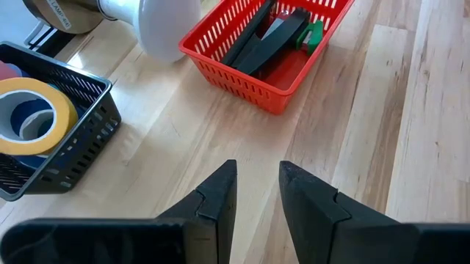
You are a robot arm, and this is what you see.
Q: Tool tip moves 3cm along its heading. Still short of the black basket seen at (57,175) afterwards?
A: yes
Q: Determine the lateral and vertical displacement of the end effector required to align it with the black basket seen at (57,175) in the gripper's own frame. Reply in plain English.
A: The in-plane displacement between the gripper axis and the black basket seen at (57,175) amounts to 15.9cm left and 4.4cm down.
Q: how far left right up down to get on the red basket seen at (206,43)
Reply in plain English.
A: The lateral and vertical move bringing the gripper in line with the red basket seen at (206,43) is 4.3cm left and 6.0cm up.
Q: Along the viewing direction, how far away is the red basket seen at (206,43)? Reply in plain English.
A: In camera coordinates, the red basket seen at (206,43) has a depth of 25.0cm.
